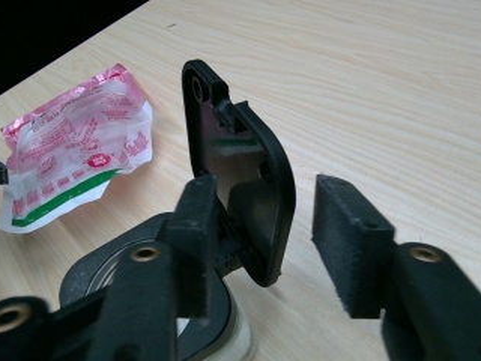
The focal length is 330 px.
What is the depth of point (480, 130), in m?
0.266
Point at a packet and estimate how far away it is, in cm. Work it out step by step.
Pixel: (78, 142)
Edge pixels: (5, 187), (151, 106)
Span in the image = sqrt((151 - 5)^2 + (187 - 106)^2) = 167 px
Physical span ≈ 15.6 cm
Distance = focal length * physical span / span in the image = 330 * 15.6 / 167 = 30.8 cm
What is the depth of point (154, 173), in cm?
30.7
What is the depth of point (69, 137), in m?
0.310
